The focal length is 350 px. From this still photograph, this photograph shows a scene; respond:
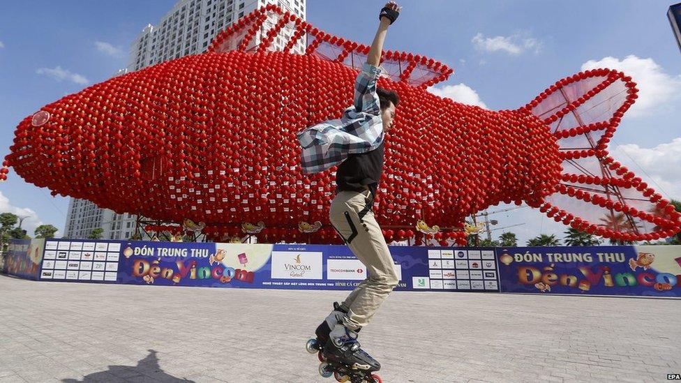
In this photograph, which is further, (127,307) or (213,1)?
(213,1)

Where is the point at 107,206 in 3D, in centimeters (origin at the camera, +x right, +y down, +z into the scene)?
(-787, 52, 1177)

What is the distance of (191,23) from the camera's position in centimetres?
5569

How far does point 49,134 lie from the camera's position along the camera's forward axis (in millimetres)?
10367

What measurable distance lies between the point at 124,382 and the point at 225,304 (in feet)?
13.8

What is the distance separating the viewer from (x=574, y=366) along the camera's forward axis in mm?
2717

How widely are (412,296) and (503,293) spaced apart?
11.0 ft

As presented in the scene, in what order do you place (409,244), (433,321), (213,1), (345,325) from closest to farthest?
(345,325) → (433,321) → (409,244) → (213,1)

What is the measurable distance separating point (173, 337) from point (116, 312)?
6.74 feet

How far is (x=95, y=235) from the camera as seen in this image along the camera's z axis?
58.6m

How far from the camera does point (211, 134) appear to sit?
10477 millimetres

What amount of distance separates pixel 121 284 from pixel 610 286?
45.3 ft

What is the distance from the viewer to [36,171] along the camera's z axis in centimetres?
1055

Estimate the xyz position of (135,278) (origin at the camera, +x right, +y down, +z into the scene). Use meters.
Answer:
(-6.04, 2.54, 10.26)

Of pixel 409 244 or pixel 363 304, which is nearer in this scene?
pixel 363 304

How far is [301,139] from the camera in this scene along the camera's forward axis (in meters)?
2.49

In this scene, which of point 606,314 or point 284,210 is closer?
point 606,314

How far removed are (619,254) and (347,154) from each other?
35.5 feet

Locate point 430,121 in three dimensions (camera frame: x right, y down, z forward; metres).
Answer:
(2.99, -2.33, 11.63)

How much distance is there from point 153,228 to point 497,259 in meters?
11.4

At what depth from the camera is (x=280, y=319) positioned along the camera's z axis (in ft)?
15.8

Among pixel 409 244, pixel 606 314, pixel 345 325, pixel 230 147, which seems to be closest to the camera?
pixel 345 325

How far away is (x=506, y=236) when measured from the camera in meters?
57.8
